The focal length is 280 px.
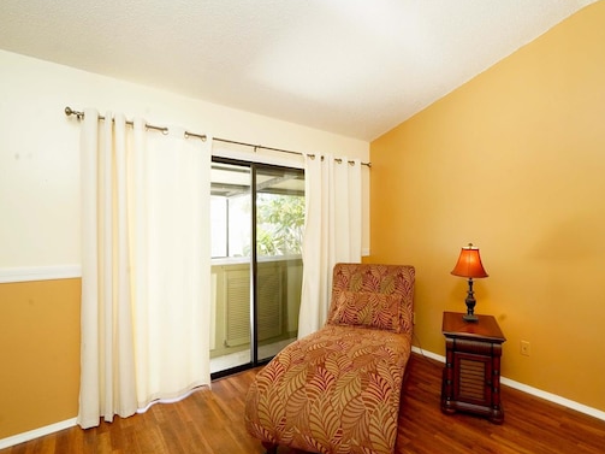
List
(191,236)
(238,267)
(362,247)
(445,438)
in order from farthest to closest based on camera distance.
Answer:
(362,247)
(238,267)
(191,236)
(445,438)

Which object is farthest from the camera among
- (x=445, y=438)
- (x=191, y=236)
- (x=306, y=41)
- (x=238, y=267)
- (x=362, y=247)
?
(x=362, y=247)

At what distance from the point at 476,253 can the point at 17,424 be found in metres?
3.18

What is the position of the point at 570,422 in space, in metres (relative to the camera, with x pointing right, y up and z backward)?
(1.78, -1.29, -1.67)

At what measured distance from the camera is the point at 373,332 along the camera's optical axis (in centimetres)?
211

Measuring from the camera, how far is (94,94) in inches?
81.8

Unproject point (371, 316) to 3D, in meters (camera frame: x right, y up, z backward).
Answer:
(0.59, -0.75, -2.30)

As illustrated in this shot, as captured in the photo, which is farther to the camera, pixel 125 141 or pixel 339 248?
pixel 339 248

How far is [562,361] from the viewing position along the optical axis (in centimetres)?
186

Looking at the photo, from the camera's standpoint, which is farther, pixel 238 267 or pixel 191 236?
pixel 238 267

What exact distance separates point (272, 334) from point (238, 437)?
1179mm

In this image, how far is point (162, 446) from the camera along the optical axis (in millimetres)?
1724

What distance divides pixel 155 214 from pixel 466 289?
8.77ft

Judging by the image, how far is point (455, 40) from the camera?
6.45ft

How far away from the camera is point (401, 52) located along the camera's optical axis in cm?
205

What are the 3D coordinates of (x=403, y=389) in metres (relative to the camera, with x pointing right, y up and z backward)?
(0.70, -1.11, -1.84)

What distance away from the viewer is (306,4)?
1639 mm

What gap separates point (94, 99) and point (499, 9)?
275 centimetres

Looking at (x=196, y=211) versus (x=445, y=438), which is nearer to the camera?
(x=445, y=438)

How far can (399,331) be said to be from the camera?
2.19 m

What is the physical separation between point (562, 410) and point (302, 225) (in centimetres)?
255

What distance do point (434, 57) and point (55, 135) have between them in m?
2.69

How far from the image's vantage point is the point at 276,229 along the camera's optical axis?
290 cm
